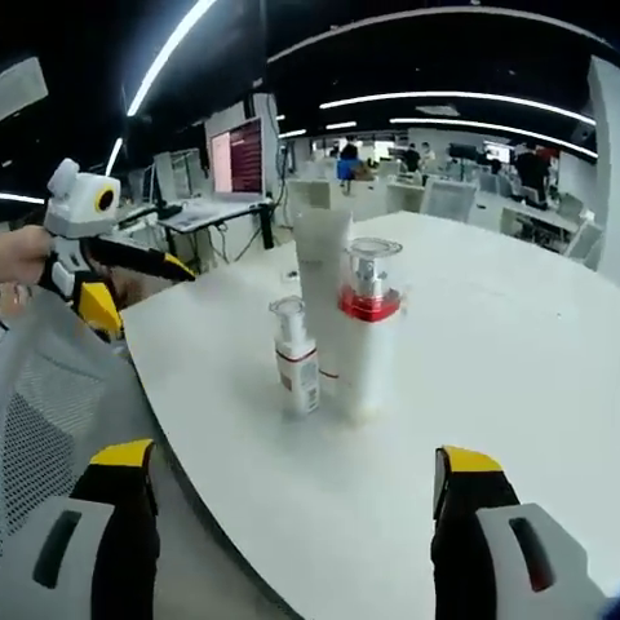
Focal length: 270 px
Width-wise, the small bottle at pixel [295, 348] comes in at 33 millimeters.
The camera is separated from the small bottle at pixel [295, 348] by 213 millimeters.
